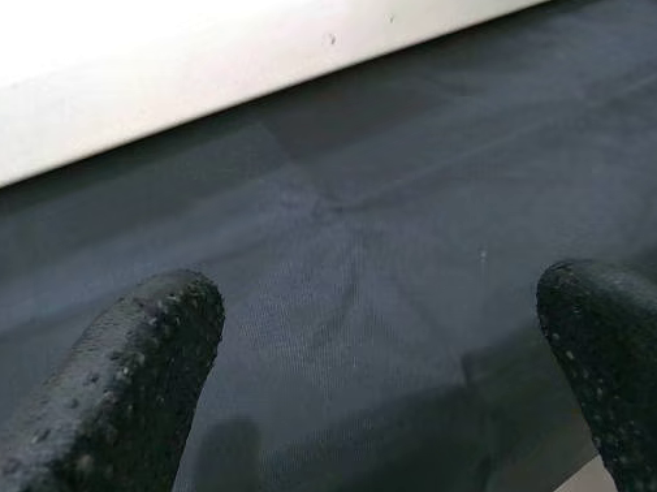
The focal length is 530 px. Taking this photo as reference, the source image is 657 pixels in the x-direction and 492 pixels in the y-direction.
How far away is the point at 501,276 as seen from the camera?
0.166m

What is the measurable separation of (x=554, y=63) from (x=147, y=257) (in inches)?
8.04

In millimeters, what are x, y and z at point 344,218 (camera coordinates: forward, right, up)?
(177, 5, 9)

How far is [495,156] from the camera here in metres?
0.203

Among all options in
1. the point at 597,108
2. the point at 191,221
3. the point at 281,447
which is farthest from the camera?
the point at 597,108

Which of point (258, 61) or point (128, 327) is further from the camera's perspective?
point (258, 61)

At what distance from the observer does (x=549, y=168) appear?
0.201 meters

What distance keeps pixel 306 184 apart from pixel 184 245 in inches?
1.85

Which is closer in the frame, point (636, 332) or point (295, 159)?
point (636, 332)

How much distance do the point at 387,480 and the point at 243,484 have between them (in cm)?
3.7

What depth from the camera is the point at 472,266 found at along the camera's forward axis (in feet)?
0.550

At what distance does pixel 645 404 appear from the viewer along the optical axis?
0.069m

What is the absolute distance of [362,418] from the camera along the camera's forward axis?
5.46 inches

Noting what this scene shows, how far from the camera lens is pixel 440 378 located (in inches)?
5.75

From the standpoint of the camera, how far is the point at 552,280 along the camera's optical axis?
95mm

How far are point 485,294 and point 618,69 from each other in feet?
0.523

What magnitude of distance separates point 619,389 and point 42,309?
0.475 feet

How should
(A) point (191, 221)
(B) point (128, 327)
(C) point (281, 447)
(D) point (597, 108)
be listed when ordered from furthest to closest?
(D) point (597, 108) → (A) point (191, 221) → (C) point (281, 447) → (B) point (128, 327)

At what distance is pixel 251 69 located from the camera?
0.212 metres

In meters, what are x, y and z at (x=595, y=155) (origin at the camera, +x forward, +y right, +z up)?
(0.206, 0.106, 0.036)

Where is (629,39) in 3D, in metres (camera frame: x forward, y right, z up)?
(0.267, 0.155, 0.106)

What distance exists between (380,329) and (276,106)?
0.106m

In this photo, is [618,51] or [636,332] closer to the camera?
[636,332]
